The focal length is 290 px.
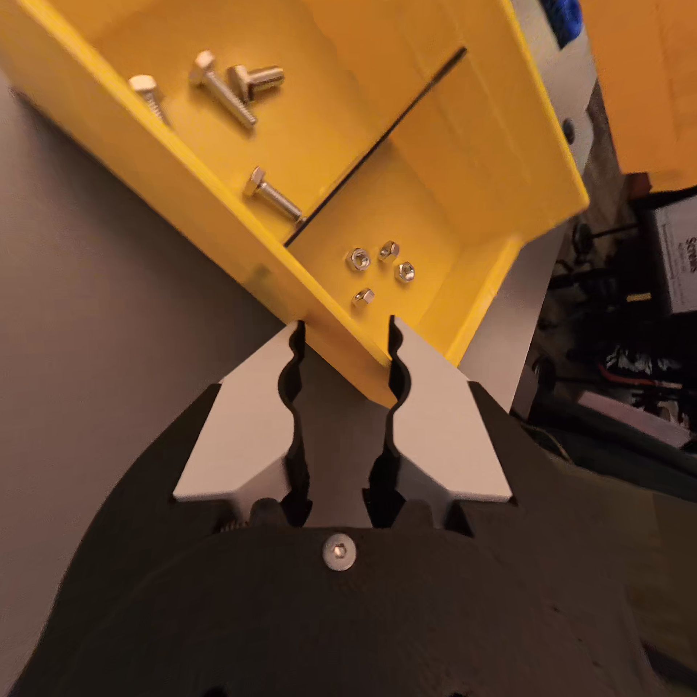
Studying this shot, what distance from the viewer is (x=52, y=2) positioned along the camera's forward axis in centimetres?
12.2

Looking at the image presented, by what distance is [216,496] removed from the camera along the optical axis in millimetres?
63

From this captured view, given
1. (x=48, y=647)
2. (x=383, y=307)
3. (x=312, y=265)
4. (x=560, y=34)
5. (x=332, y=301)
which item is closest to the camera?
(x=48, y=647)

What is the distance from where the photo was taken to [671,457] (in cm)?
51.3

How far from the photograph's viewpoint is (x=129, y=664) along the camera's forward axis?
39 millimetres

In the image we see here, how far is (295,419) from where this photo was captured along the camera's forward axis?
81 mm

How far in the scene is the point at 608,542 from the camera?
0.33m

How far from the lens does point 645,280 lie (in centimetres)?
130.7

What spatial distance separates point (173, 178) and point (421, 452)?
0.13 m

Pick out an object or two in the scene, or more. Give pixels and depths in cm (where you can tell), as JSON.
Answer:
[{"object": "dark divider", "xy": [377, 147]}, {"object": "yellow bin", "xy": [471, 170], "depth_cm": 23.5}]

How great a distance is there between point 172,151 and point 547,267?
0.44 metres

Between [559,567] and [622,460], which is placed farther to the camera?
[622,460]

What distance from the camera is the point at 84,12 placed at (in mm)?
136

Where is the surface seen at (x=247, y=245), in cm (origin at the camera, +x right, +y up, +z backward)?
(-4.0, 4.1, -11.6)

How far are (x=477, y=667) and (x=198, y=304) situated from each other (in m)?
0.19

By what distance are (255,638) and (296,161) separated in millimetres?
238

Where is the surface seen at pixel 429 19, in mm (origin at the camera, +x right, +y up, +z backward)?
(51, 205, -182)

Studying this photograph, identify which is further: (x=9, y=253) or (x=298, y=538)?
(x=9, y=253)
